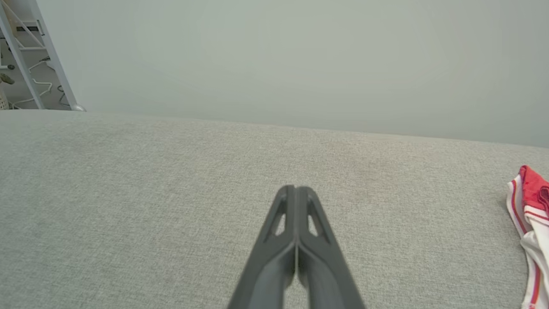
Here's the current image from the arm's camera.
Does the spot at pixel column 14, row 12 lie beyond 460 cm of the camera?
No
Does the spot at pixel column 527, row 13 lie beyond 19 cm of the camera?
Yes
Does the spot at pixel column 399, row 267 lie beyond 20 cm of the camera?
Yes
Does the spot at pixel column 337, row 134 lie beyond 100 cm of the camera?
No
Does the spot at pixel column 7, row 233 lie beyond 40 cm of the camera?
No
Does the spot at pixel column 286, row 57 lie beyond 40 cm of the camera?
Yes
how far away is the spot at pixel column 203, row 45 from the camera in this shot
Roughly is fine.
Close to 65 cm.
